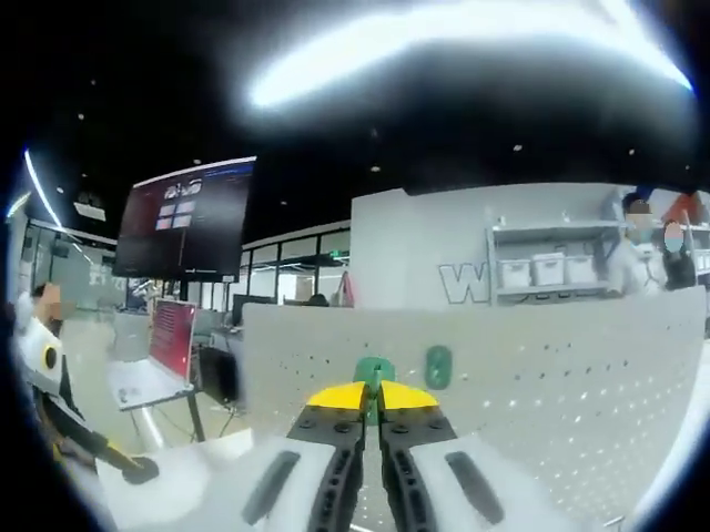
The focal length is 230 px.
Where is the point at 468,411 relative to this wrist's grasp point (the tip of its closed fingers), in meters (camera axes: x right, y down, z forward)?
(0.084, 0.077, 0.052)

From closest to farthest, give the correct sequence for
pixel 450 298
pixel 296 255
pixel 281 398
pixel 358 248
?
pixel 281 398 → pixel 450 298 → pixel 358 248 → pixel 296 255

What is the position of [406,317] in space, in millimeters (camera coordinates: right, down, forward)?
(37, 44, 225)

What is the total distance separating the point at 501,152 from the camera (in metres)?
1.962

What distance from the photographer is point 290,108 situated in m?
1.671

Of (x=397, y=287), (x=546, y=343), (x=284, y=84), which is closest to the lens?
(x=546, y=343)

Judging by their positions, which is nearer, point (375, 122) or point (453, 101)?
point (453, 101)

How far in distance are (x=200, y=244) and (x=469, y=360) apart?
0.633m

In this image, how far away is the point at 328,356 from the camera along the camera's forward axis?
0.855ft

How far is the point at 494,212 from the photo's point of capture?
242.1cm

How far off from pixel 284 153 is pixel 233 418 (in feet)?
9.265

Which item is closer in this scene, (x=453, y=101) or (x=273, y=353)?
(x=273, y=353)

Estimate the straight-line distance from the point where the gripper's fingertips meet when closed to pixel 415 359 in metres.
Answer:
0.097

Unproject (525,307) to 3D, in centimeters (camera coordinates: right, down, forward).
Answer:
(13.9, 3.1, 17.4)

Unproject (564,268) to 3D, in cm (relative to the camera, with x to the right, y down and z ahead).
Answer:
(171.9, -3.1, 154.0)

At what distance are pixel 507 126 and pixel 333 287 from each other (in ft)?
11.309

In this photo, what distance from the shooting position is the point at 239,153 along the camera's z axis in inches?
86.36

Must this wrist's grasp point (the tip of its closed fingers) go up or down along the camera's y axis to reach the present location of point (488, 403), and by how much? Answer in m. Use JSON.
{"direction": "down", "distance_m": 0.067}

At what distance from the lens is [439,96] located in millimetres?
1486

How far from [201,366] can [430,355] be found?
277.1 cm

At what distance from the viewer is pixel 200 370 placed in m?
1.959

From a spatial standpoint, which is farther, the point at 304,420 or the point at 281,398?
the point at 281,398

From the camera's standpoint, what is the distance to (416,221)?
284.5cm

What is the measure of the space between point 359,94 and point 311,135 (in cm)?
71.6

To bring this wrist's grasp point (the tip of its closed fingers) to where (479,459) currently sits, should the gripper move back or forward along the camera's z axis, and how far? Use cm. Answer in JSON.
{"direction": "back", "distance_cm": 8.3}

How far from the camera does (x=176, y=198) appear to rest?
1.668ft

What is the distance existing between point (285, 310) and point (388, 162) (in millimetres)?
2496
